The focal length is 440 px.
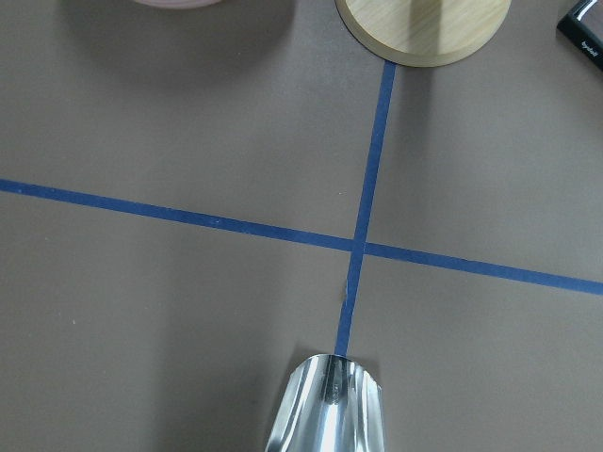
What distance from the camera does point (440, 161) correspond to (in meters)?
0.364

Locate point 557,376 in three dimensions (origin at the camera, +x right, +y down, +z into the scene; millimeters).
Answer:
(206, 123, 352)

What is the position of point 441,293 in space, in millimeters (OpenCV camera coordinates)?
(114, 56, 357)

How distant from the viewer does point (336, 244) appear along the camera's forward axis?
0.361 m

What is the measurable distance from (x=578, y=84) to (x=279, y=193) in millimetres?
270

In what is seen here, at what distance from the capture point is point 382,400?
0.353m

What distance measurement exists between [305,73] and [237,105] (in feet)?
0.209

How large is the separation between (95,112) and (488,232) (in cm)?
34.5

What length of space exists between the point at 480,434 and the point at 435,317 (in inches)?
3.90

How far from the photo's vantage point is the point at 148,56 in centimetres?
37.3

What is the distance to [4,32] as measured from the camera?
0.376m

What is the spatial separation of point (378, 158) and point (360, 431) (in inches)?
8.50

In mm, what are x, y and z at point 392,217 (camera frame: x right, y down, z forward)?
(75, -5, 362)

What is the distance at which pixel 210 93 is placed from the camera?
0.370 metres

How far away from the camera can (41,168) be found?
36.8 centimetres

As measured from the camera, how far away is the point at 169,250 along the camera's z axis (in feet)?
1.189

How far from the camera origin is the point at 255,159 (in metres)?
0.366

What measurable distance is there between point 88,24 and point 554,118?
1.331 feet
